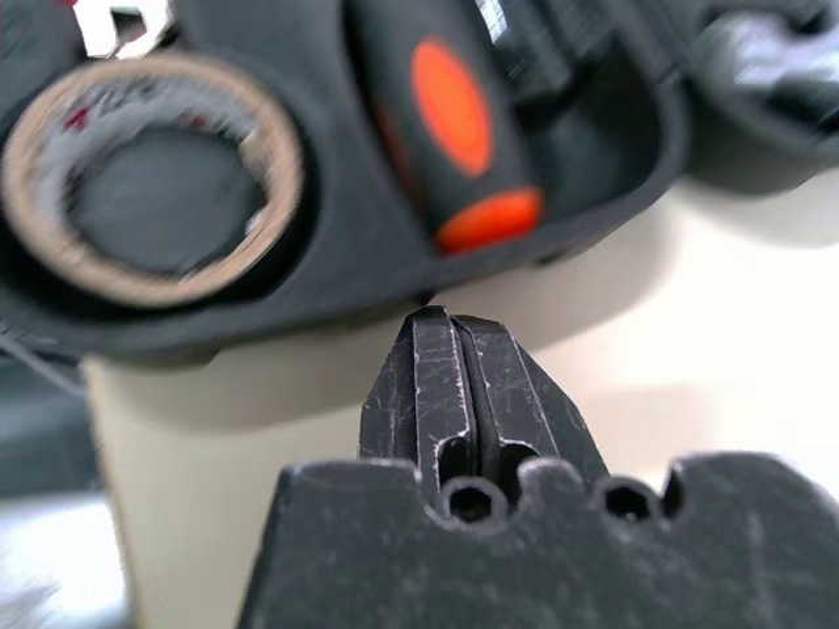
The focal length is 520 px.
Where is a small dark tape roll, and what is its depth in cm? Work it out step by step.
Pixel: (152, 176)
Edge pixels: (55, 273), (250, 78)
Span in the image = √((250 - 55)² + (273 - 78)²) = 276 px
True span ≈ 5.0 cm
Distance = focal length · true span / span in the image = 520 · 5.0 / 276 = 9.4 cm
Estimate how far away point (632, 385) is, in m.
0.118
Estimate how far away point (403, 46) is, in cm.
11.0
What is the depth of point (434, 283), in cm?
9.4
